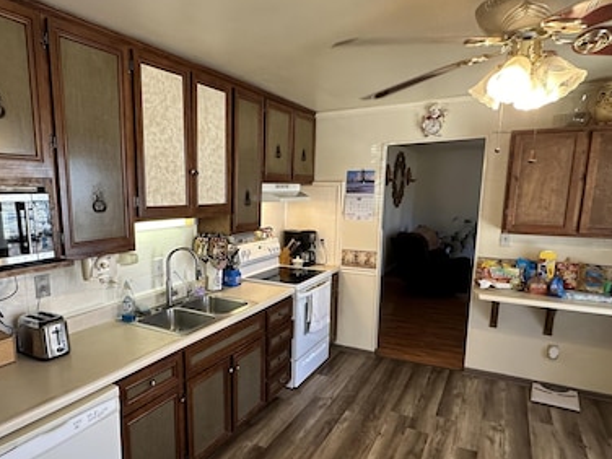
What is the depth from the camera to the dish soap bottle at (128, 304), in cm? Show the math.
Opposite edges: (129, 282), (126, 322)
Actual size across the line of sight: about 23.9 cm
Size in the image = sqrt((129 - 126)^2 + (322 - 282)^2) = 40 px
Focal length: about 410 px
Depth = focal length * actual size / size in the image = 410 * 23.9 / 40 = 245.0 cm
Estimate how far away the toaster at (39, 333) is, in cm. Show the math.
Opposite edges: (15, 337), (69, 337)
Actual size across the line of sight: about 24.1 cm
Size in the image = 69 - 15 = 54 px
Depth = focal length * actual size / size in the image = 410 * 24.1 / 54 = 183.0 cm
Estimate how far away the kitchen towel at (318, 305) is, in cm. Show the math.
Opposite edges: (319, 286), (318, 331)
Actual size across the line of sight: about 39.0 cm
Size in the image = sqrt((319 - 318)^2 + (331 - 286)^2) = 45 px
Depth = focal length * actual size / size in the image = 410 * 39.0 / 45 = 355.3 cm
